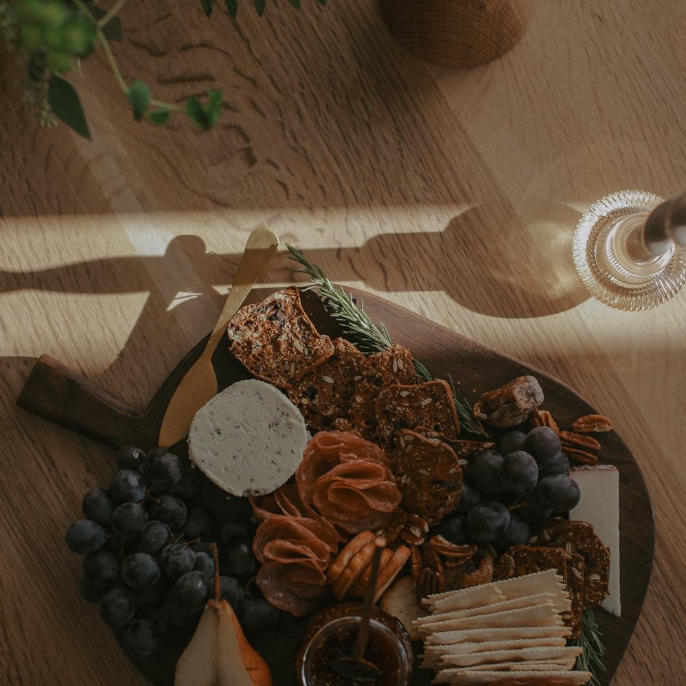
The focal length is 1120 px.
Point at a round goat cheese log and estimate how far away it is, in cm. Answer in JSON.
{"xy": [248, 438], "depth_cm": 59.6}
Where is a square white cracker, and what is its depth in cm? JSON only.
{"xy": [502, 607], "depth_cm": 57.6}
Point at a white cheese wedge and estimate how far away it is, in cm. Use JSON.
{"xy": [602, 518], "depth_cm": 60.8}
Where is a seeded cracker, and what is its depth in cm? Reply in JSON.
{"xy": [277, 339], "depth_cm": 61.3}
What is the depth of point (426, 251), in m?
0.653
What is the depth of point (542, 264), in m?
0.659
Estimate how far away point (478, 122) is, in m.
0.666
